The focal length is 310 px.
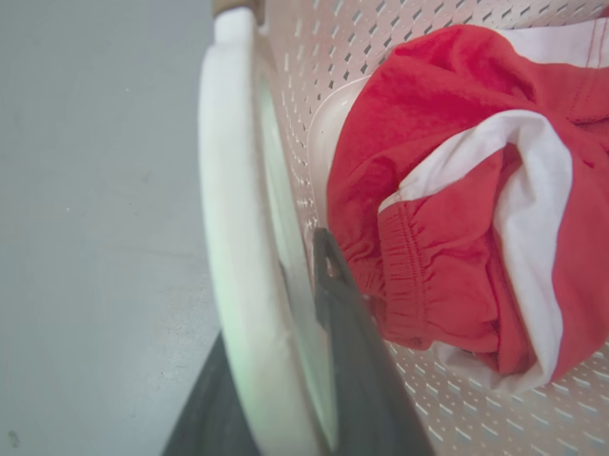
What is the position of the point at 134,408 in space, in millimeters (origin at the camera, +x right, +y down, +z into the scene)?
(-134, 143, 245)

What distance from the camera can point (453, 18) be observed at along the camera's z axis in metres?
0.18

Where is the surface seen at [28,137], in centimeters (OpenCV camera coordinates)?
(-22.4, -7.4, 24.3)

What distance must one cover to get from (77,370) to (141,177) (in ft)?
0.54

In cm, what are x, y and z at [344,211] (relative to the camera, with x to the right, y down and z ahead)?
(2.5, -1.0, 19.1)

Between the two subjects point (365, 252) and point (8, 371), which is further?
point (8, 371)

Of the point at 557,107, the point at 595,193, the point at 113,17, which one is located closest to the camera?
the point at 595,193

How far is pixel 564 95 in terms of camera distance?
157 millimetres

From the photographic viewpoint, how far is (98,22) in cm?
23.3

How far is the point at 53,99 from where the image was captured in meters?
0.24

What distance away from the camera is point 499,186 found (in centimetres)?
14.8

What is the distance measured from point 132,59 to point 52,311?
21.0 centimetres

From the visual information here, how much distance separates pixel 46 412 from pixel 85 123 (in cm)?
23.9

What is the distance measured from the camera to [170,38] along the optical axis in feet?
0.76

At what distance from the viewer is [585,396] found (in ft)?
0.51

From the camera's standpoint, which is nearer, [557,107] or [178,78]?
[557,107]

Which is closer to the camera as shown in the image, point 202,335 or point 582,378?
point 582,378

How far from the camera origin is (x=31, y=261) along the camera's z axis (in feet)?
0.82

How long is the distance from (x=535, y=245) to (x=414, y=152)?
0.07 metres

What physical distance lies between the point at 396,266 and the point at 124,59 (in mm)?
252

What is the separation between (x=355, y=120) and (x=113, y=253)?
20.8cm

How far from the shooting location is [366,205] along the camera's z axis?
0.19 metres

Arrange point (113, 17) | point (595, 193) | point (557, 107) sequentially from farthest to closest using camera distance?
point (113, 17) → point (557, 107) → point (595, 193)
